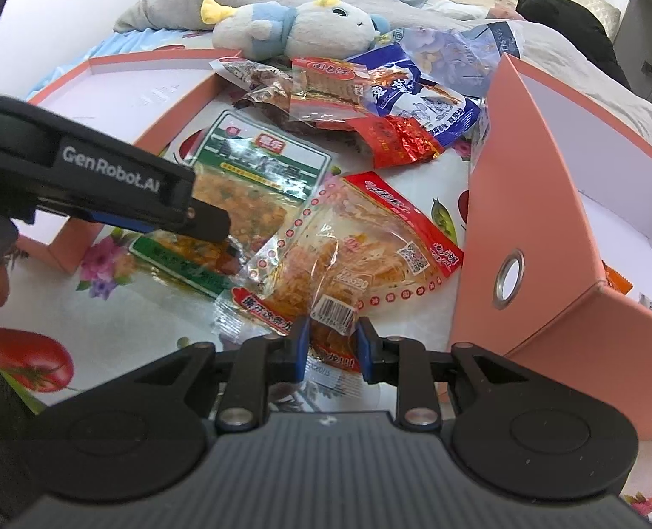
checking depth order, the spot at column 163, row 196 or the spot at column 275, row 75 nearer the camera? the spot at column 163, row 196
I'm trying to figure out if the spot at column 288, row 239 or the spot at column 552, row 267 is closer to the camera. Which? the spot at column 552, row 267
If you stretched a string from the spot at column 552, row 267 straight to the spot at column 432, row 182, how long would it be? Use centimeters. 19.5cm
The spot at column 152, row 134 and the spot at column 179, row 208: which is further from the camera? the spot at column 152, row 134
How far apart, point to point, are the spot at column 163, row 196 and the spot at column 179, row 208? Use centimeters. 0.6cm
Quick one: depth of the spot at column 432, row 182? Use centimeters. 26.6cm
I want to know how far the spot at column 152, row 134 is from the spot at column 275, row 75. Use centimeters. 13.3cm
